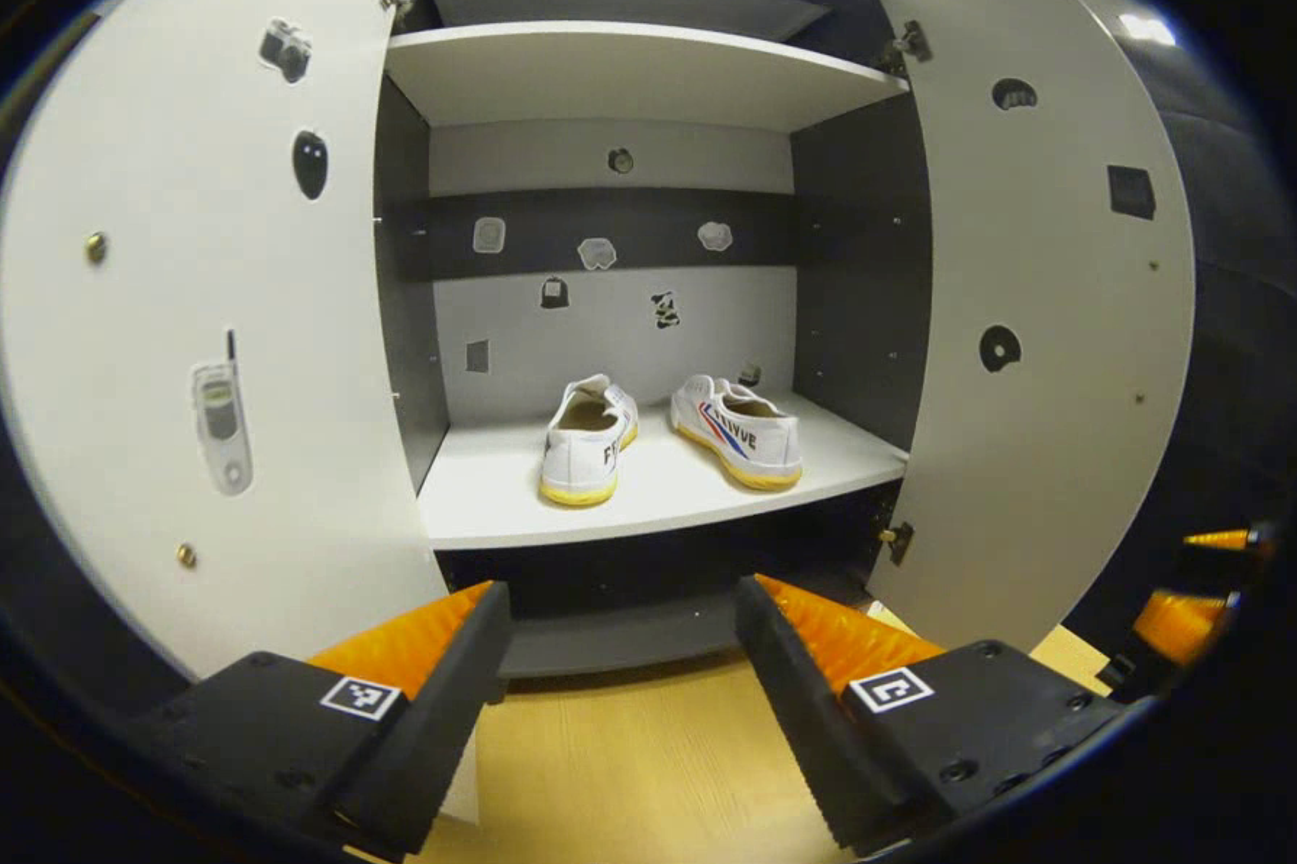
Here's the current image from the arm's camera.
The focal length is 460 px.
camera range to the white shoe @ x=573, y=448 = 37.4 centimetres
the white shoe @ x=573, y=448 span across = 6.4 centimetres
